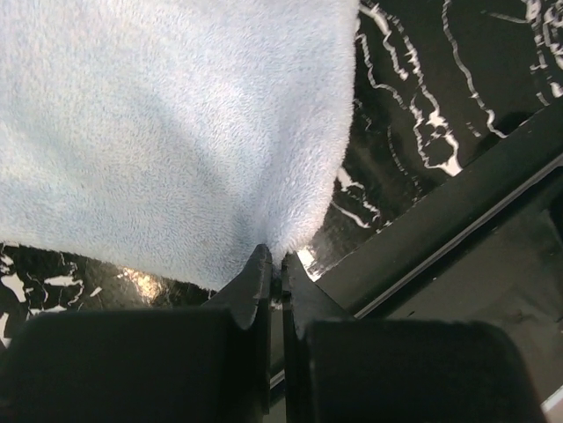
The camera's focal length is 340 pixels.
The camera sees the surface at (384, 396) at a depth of 0.029 m.
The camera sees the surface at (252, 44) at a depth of 0.154 m.
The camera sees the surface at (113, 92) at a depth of 0.146 m.
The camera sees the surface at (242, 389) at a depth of 0.058 m.
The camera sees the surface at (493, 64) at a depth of 0.199 m.
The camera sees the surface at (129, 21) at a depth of 0.144 m.
